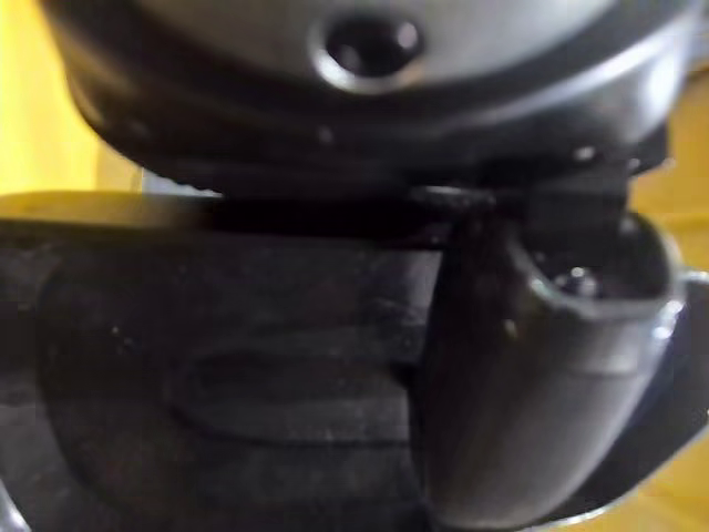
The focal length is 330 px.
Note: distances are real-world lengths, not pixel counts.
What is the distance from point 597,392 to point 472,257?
2.4cm

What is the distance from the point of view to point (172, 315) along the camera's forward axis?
79 mm

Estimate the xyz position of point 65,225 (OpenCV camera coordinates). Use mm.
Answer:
(-65, -13, 71)

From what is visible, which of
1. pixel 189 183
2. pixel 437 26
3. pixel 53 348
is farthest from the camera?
pixel 53 348

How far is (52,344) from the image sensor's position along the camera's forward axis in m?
0.082

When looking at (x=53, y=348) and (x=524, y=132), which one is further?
(x=53, y=348)

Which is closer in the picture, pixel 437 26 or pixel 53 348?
pixel 437 26

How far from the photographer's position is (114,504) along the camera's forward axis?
9.9cm

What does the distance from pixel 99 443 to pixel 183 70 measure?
0.103 metres

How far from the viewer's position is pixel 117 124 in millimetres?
51

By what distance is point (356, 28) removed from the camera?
0.036m

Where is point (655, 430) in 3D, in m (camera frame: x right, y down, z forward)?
(0.095, 0.048, 0.110)

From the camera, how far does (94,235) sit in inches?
2.81

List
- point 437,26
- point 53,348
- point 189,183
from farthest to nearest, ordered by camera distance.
point 53,348, point 189,183, point 437,26

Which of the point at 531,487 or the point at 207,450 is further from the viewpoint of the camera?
the point at 207,450

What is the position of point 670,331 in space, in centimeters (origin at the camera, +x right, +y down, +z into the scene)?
(8.6, 1.3, 9.3)

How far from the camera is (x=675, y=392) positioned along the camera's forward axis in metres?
0.105

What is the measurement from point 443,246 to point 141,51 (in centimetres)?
5.1

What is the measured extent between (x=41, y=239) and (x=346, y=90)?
0.260 ft

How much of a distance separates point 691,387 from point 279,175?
0.136 meters

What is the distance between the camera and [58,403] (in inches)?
3.45

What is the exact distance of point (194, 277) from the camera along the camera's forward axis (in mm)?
73

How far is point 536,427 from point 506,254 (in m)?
0.026
